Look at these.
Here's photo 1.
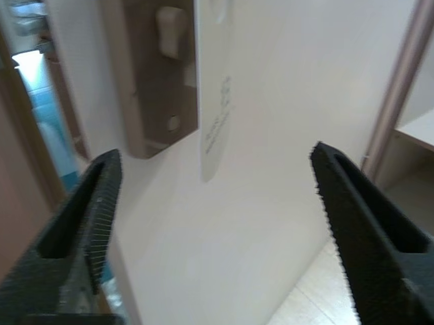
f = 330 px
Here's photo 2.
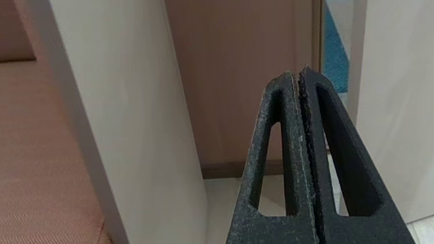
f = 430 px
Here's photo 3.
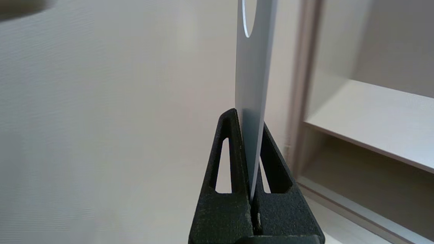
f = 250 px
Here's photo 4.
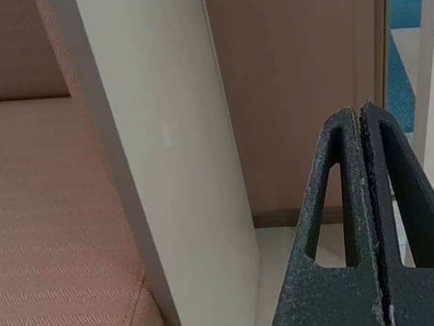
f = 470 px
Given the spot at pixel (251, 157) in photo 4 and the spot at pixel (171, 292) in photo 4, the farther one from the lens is the spot at pixel (251, 157) in photo 4.
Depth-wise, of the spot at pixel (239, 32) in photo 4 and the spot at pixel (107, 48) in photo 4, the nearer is the spot at pixel (107, 48) in photo 4.
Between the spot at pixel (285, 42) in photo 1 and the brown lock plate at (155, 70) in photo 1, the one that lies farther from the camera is the spot at pixel (285, 42) in photo 1.
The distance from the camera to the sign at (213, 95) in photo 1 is 24.0 cm.
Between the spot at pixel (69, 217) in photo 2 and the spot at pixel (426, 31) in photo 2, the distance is 55.5 cm.
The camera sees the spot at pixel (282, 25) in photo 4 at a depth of 82.7 cm.
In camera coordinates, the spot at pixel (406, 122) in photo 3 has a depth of 91.1 cm.
